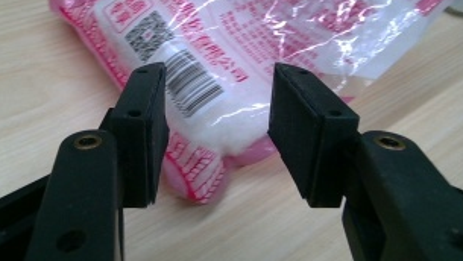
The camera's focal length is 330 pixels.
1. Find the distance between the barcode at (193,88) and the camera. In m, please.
Its depth is about 0.152 m.
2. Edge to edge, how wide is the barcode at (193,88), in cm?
Looks like 2.0 cm.
